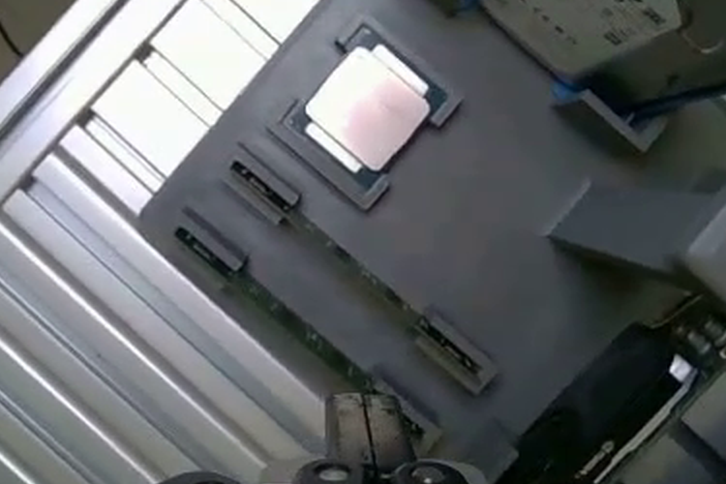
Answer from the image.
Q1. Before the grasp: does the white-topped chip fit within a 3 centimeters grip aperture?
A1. no

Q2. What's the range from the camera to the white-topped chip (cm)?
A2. approximately 32.2 centimeters

